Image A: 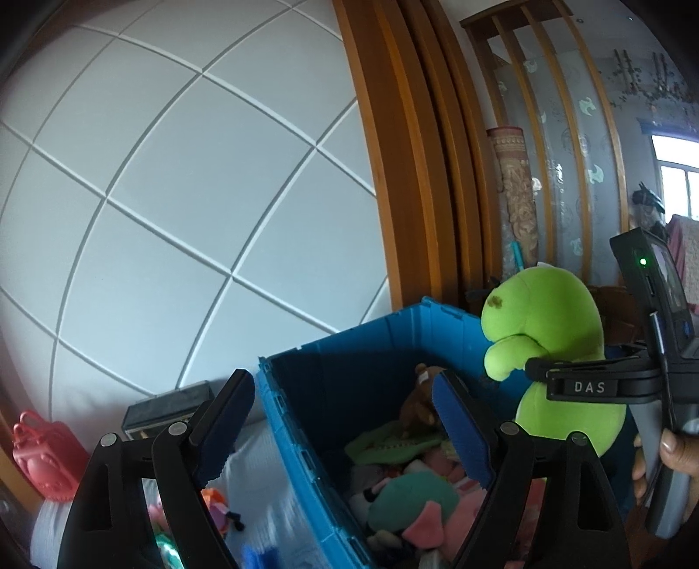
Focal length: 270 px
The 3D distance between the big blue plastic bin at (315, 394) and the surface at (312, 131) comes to 27.1 inches.
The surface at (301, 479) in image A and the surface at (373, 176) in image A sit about 28.6 inches from each other.
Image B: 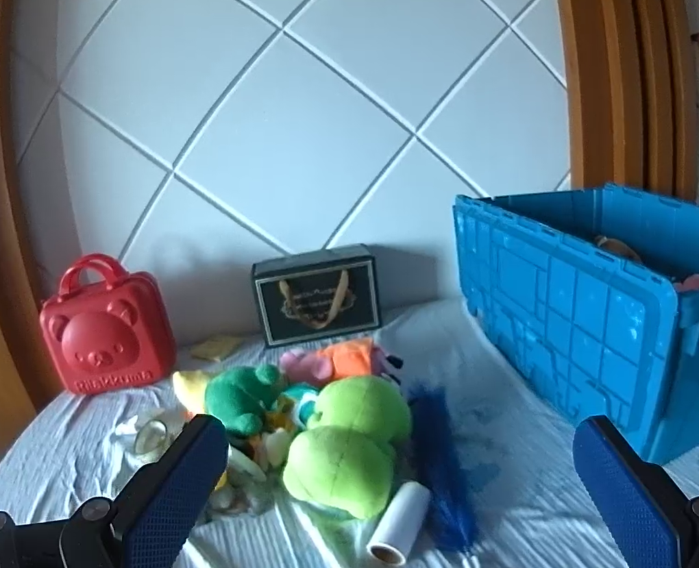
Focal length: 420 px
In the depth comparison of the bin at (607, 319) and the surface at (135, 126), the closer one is the bin at (607, 319).
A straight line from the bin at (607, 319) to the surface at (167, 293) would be 38.6 inches long.
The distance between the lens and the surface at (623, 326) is 14.0 inches.
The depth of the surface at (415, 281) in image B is 44.2 inches.
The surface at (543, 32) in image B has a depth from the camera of 37.2 inches.
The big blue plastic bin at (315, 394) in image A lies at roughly 21.4 inches from the camera.
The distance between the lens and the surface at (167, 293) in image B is 40.4 inches.
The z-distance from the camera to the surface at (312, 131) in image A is 25.9 inches.
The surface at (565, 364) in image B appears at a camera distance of 18.9 inches.
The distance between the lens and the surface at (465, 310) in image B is 40.5 inches.
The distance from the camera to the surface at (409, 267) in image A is 30.0 inches.
